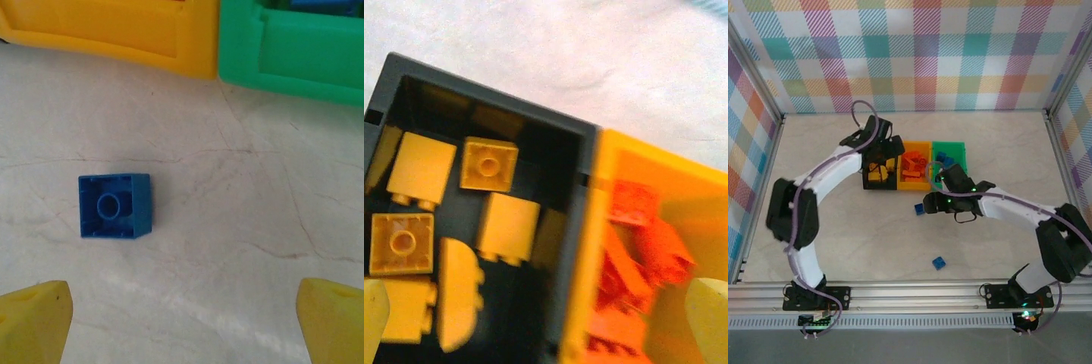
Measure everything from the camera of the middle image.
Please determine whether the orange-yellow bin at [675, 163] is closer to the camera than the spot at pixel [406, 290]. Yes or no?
no
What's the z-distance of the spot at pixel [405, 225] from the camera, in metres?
0.163 metres
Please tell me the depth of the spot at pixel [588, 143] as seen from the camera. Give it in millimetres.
171 millimetres
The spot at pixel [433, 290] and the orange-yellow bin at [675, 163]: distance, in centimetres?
16.8 centimetres
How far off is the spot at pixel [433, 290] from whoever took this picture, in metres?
0.174 metres
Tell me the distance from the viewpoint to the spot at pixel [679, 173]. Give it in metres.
0.197 metres
